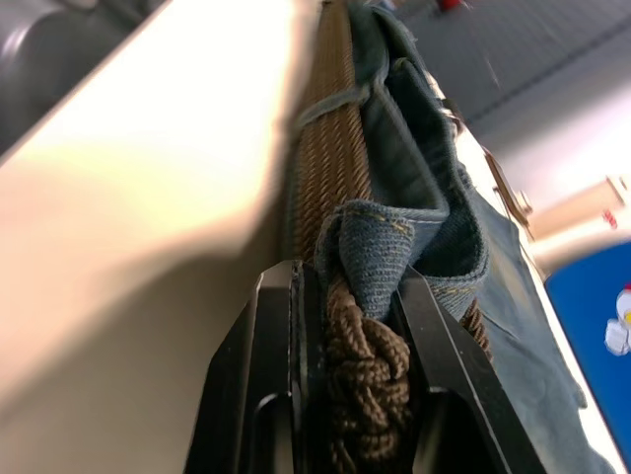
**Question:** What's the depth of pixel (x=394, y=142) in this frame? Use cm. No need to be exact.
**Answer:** Approximately 14 cm.

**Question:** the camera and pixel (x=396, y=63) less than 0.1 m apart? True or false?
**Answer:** false

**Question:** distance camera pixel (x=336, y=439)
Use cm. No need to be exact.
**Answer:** It's about 6 cm away.

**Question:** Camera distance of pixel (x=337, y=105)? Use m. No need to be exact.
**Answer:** 0.16 m from the camera.

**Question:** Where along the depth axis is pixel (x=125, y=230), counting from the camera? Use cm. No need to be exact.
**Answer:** 11 cm, roughly.

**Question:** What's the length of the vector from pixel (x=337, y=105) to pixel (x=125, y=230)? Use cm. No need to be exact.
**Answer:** About 10 cm.

